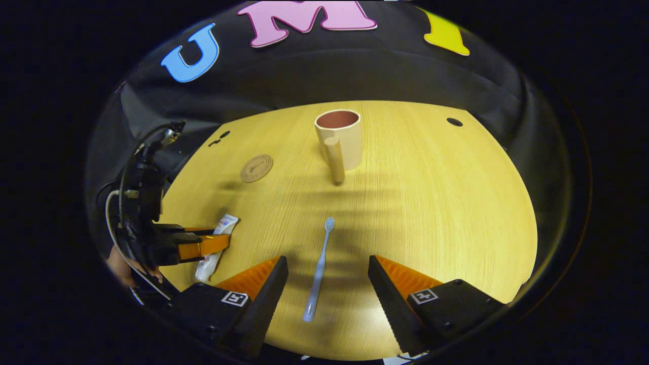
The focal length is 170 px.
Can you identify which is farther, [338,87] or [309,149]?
[338,87]

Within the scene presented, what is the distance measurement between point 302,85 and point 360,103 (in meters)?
0.21

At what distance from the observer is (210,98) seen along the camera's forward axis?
0.46 m

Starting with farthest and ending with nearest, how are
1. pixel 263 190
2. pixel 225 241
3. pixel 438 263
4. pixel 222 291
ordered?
pixel 263 190
pixel 225 241
pixel 438 263
pixel 222 291

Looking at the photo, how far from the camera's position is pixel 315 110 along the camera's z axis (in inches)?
19.51

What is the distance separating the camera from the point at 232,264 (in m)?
0.21

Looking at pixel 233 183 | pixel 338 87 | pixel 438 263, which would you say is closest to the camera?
pixel 438 263

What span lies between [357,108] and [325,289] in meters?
0.52

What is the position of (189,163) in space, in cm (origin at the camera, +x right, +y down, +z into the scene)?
(-55.4, -10.8, 48.9)

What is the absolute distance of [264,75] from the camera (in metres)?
0.40

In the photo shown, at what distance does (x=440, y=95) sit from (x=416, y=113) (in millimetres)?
172

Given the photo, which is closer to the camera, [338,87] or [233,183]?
[233,183]

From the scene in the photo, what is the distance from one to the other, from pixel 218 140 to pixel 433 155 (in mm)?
717

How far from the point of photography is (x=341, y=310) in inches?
5.72

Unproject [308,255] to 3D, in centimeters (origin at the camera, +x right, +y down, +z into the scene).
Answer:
(-2.3, 10.6, 20.5)

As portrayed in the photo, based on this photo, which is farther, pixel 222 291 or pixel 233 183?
pixel 233 183

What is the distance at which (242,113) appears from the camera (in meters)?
0.59

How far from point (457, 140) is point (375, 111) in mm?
255

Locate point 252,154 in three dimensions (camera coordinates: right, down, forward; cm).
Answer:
(-19.3, -10.0, 39.8)

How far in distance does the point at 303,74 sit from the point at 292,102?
14.9 centimetres

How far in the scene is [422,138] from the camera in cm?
30.8

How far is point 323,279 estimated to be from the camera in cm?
17.9

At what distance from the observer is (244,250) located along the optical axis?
226 millimetres
